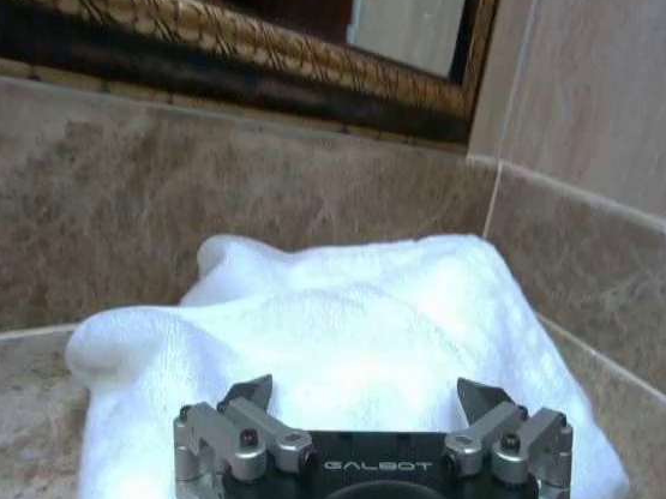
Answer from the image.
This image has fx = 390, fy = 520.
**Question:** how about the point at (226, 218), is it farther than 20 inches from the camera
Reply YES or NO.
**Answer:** NO.

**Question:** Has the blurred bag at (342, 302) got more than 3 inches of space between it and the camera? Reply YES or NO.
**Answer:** Not in frame.

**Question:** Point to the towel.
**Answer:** (353, 326)

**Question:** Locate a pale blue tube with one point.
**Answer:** No pale blue tube in view.

